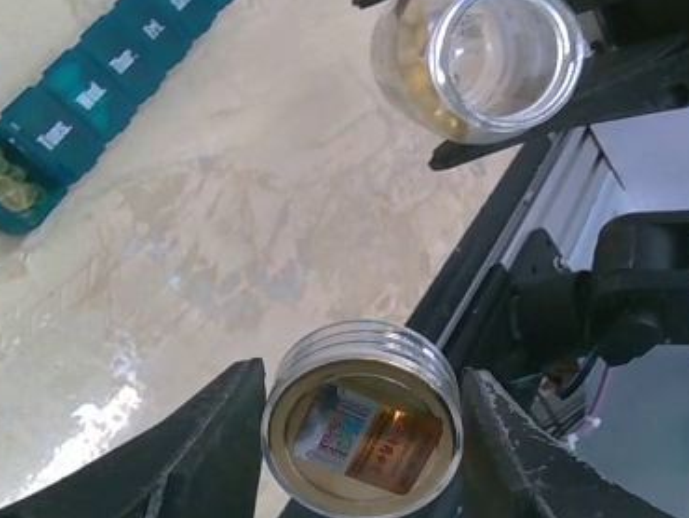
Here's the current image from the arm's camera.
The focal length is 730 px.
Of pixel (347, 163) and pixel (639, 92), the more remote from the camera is pixel (347, 163).
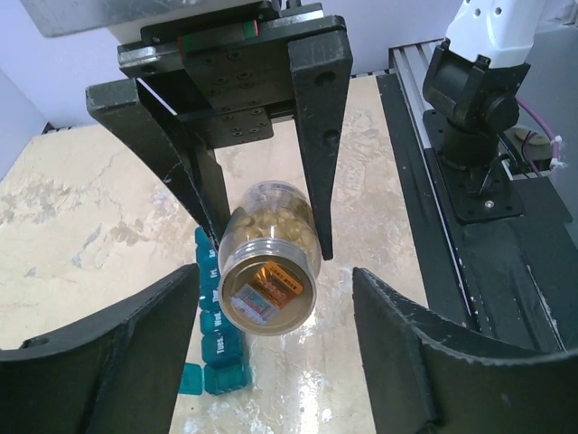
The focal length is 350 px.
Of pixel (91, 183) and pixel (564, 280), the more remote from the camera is pixel (91, 183).
